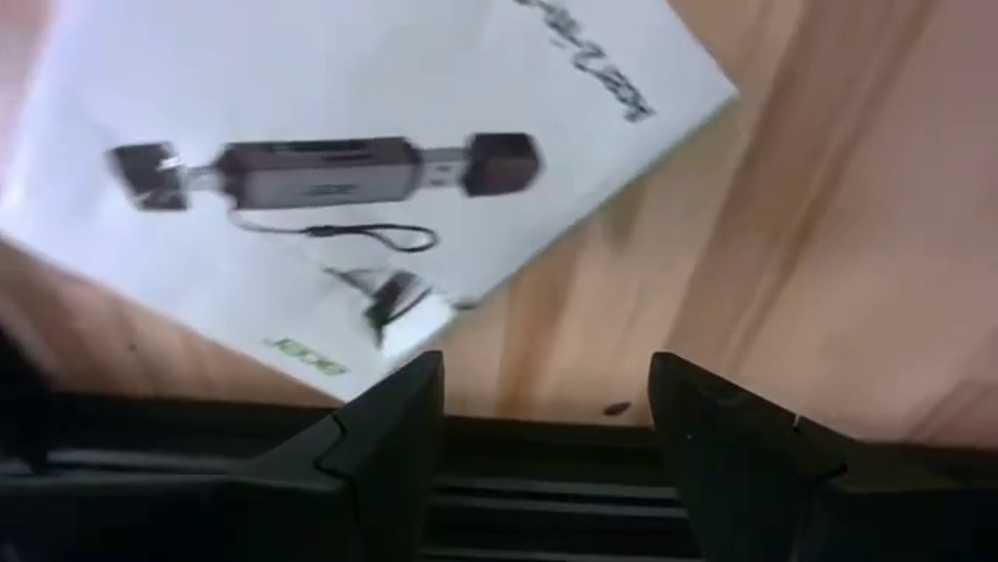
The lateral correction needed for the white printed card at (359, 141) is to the left.
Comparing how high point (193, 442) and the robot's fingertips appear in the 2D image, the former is lower.
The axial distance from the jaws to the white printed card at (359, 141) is 0.014 meters.
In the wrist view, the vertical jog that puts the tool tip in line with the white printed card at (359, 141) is 0.048 meters up.
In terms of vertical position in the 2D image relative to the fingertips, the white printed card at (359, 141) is further up.
